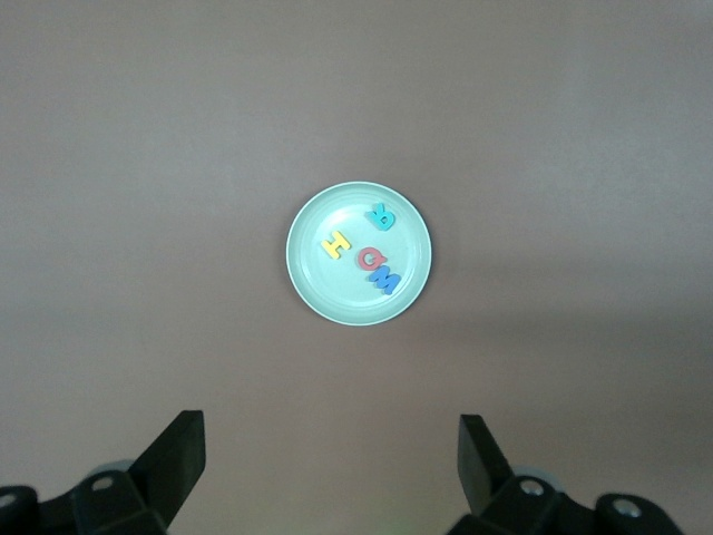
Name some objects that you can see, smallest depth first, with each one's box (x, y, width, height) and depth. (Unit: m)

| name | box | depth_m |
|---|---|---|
| blue letter M | [369, 265, 32, 30] | 0.613 |
| light green plate | [286, 182, 145, 143] | 0.613 |

